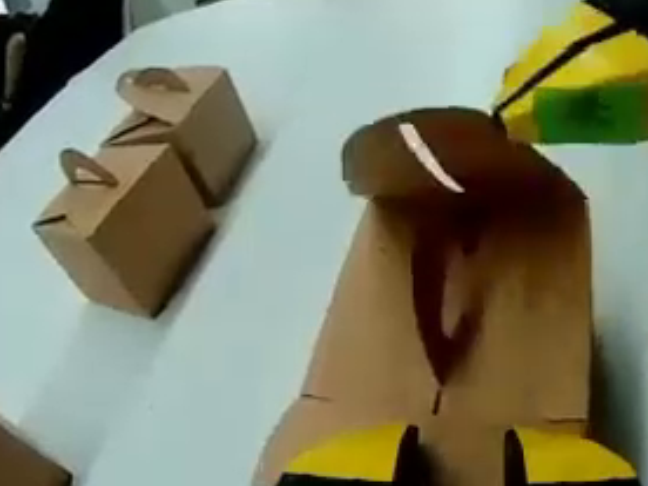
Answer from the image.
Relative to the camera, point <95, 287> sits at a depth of 36 cm.
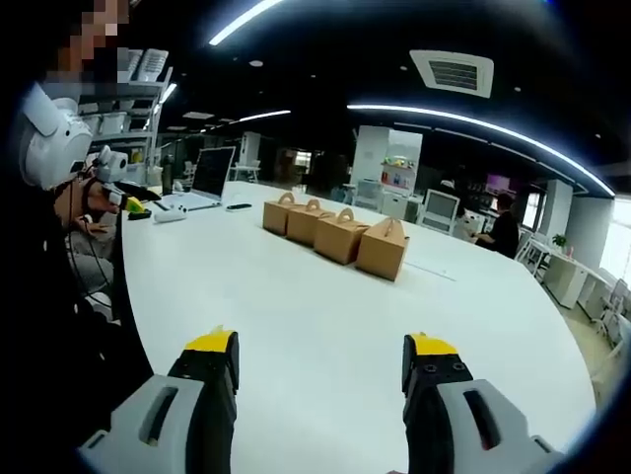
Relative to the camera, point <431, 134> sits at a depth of 410 cm.
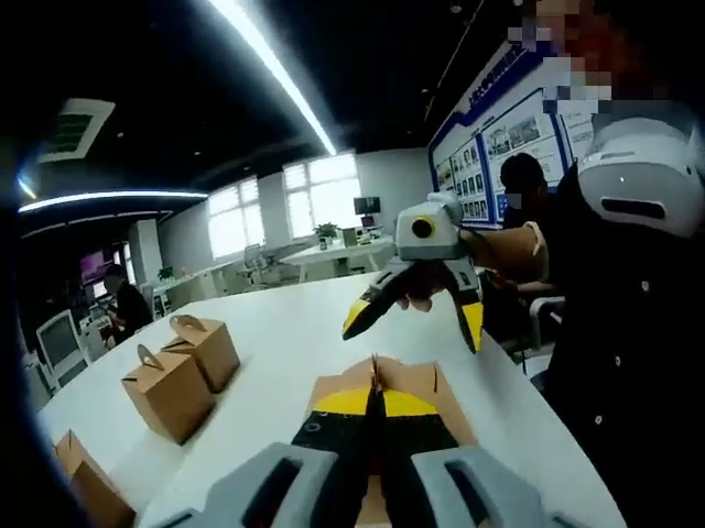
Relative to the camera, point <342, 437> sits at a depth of 7 cm.
